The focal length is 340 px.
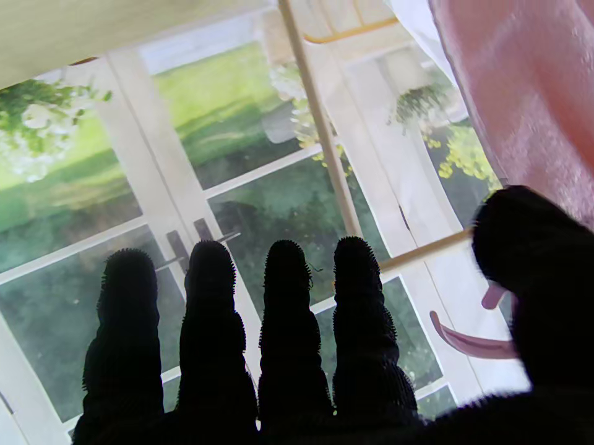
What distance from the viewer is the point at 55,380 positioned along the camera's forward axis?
0.453 metres

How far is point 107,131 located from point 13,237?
18.2 cm

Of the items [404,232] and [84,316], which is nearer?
[84,316]

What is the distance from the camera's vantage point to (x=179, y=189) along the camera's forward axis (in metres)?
0.482

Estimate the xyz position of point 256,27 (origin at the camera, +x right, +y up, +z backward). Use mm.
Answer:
(-59, 286, -496)

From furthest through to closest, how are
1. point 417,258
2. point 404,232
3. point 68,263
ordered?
point 404,232 → point 68,263 → point 417,258

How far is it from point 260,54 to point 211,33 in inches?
2.84

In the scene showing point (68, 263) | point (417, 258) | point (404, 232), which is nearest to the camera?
point (417, 258)

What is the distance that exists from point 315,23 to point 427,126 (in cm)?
23.5

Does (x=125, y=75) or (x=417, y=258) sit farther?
(x=125, y=75)

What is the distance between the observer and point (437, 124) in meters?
0.543

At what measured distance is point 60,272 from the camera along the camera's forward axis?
45.5 cm

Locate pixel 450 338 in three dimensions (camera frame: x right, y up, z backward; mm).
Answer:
(251, -190, -545)

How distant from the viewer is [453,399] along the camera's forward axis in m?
0.542

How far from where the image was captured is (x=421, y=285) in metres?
0.540

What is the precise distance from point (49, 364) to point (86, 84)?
1.231 feet

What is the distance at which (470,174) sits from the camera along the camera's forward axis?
1.820 ft

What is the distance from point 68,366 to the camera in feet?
1.493

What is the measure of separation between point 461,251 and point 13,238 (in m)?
0.652

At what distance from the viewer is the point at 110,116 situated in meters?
0.463

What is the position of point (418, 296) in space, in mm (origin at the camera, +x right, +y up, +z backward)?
(196, -119, -538)

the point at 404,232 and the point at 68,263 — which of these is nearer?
the point at 68,263

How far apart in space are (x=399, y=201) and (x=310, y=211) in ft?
0.484
